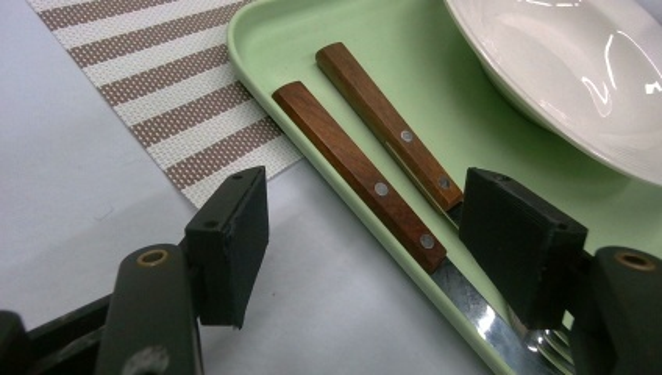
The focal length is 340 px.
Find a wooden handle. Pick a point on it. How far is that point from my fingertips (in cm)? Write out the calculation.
Where the fingertips would meet: pixel (361, 193), depth ≈ 11.2 cm
Wooden handle: pixel (295, 99), depth ≈ 14.6 cm
Ahead = object depth - fingertip depth = 14.6 - 11.2 = 3.4 cm
Right of the fingertips ≈ -2.5 cm
Down from the fingertips ≈ -4.0 cm
Straight-line distance = sqrt(ahead^2 + right^2 + down^2) = sqrt(3.4^2 + (-2.5)^2 + (-4.0)^2) = 5.8 cm
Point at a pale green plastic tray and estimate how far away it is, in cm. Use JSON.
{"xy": [400, 35], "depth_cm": 21.0}
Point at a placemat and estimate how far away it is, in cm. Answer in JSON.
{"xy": [145, 46], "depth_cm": 15.2}
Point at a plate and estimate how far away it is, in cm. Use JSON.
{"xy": [569, 52], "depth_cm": 25.4}
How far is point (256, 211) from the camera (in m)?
0.085
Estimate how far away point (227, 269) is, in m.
0.066
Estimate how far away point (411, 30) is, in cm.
21.5
